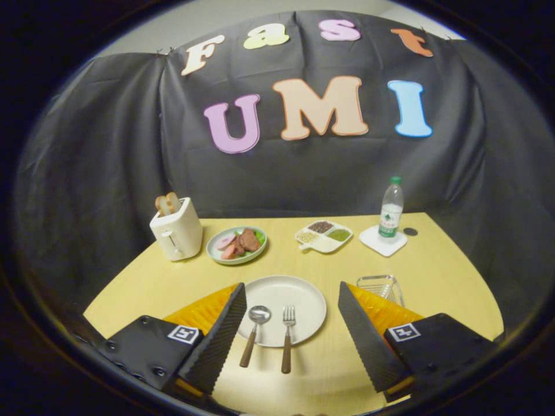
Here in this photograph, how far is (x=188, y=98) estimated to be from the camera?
2.334 feet

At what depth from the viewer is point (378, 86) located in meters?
0.505

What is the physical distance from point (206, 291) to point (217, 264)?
12.3 cm

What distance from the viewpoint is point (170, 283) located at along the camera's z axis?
46.1cm

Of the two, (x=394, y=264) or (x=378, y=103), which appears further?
(x=378, y=103)

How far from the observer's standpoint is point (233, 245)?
592 mm

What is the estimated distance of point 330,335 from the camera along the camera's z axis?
0.857 ft

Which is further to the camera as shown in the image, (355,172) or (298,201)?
(298,201)

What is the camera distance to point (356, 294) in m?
0.108

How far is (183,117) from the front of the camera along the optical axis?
29.96 inches

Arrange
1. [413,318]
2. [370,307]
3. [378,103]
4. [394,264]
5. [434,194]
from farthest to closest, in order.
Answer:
[434,194]
[378,103]
[394,264]
[370,307]
[413,318]

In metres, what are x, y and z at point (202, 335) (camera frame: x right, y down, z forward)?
(-0.037, 0.067, 0.063)

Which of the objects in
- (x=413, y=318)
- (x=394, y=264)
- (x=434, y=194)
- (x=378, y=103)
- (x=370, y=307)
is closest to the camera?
(x=413, y=318)

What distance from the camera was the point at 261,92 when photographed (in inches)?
24.97

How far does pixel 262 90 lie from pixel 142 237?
1142mm

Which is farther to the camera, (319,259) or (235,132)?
(235,132)

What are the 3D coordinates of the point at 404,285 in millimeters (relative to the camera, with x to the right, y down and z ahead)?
(294, 206, 333)

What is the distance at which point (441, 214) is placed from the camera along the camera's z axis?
63.5 cm

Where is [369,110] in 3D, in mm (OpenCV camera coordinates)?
(334, -434, 566)

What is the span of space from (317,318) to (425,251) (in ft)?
1.293

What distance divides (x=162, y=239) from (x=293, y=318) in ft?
1.607

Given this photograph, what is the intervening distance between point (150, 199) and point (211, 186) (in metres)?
0.430

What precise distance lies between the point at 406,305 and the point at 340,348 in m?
0.175
